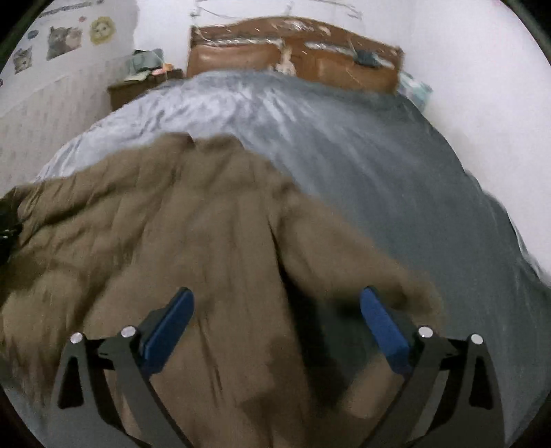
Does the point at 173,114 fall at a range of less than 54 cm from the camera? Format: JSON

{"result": false}

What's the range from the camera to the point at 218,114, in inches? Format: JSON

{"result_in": 28.7}

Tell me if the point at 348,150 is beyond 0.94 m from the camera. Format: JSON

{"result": false}

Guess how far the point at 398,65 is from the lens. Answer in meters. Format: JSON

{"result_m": 1.208}

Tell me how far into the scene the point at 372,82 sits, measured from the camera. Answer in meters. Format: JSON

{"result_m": 1.276}

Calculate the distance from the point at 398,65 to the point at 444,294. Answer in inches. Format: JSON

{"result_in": 74.6}

